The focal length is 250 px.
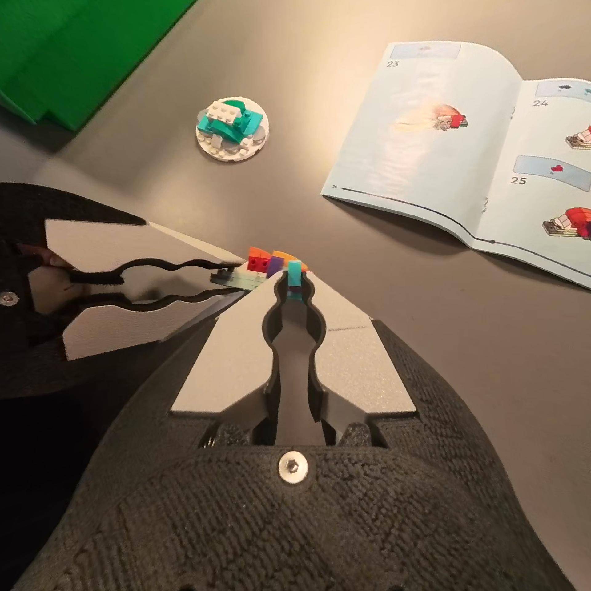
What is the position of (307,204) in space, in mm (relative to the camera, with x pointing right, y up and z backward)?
(10, 75, -203)

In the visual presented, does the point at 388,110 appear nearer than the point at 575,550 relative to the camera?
No

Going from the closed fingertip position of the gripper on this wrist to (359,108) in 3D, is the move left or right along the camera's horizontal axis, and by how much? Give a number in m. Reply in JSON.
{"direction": "right", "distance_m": 0.057}

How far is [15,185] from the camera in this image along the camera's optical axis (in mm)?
102

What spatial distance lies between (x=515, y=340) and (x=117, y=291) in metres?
0.296

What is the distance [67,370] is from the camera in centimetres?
11.9

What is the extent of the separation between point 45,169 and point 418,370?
1.065ft

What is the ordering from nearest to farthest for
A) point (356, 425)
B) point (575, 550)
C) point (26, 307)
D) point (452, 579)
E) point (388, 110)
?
point (452, 579), point (356, 425), point (26, 307), point (575, 550), point (388, 110)

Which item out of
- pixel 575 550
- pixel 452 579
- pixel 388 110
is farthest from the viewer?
pixel 388 110

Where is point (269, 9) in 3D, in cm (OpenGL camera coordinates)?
(-2.7, 28.8, -25.0)

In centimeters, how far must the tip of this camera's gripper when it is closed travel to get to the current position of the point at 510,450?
18.0

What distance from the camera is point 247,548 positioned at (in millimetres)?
40

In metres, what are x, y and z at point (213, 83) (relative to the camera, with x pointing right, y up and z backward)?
(-0.077, 0.199, -0.233)

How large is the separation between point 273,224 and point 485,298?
6.66 inches

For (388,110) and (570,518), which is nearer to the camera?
(570,518)

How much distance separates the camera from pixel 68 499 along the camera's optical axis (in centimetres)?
15.2

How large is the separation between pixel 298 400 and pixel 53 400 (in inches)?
6.82

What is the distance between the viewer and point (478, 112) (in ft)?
0.655

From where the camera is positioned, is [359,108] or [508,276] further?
[359,108]

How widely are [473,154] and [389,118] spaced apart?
73 mm

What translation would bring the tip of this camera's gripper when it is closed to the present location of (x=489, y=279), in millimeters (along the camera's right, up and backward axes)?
(145, -2, -31)

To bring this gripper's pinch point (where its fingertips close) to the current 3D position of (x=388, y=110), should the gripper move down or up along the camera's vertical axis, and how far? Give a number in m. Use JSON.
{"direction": "up", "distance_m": 0.145}

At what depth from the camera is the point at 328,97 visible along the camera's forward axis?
0.225 meters

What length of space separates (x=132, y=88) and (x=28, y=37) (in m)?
0.075

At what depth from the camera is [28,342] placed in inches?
4.29

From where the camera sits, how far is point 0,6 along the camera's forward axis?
0.152 meters

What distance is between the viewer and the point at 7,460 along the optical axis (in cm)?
15.2
